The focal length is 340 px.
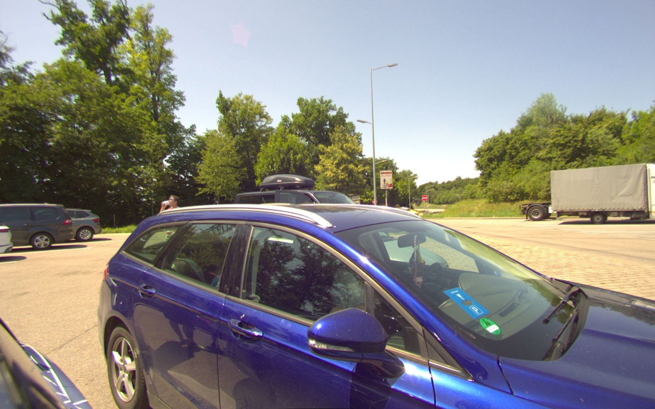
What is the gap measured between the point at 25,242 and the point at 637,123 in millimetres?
50984

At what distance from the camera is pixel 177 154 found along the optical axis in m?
38.7

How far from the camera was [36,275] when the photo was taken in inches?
309

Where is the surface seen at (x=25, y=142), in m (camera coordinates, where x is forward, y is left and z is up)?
(21.75, 19.00, 3.78)

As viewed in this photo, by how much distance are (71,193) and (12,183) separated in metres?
5.06

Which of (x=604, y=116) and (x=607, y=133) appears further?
(x=604, y=116)

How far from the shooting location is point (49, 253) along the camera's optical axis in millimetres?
12190

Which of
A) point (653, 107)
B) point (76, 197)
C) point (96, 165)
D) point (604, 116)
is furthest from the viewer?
point (604, 116)

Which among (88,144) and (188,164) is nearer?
(88,144)

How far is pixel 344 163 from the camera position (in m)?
24.4

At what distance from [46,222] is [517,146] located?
48968mm

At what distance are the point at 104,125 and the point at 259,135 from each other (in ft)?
87.5

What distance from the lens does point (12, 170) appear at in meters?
20.9

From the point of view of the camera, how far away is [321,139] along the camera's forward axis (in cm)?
7137

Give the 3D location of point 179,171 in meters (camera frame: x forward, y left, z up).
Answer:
(37.95, 15.97, 3.50)

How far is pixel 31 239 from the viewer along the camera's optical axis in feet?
40.8

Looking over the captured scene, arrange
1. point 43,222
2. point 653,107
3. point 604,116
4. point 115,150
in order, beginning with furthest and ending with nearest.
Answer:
point 604,116
point 653,107
point 115,150
point 43,222

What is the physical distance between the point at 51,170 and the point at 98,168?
10.1 ft

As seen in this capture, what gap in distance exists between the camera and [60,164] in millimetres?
23747

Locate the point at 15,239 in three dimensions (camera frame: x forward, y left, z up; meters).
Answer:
(12.14, 10.96, -1.25)

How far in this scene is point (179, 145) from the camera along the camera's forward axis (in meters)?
40.6

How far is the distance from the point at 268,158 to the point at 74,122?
647 inches
